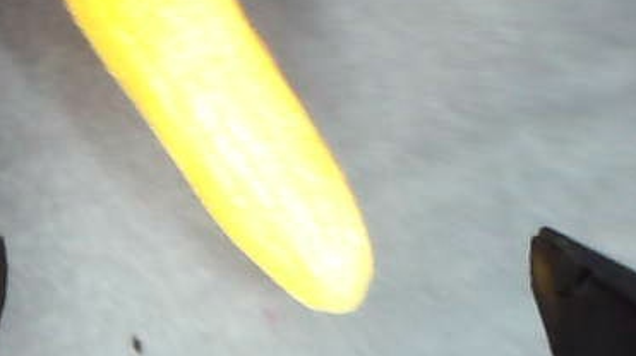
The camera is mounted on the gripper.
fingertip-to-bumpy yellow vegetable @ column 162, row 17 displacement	left: 2.9 centimeters, up: 1.9 centimeters and forward: 8.8 centimeters
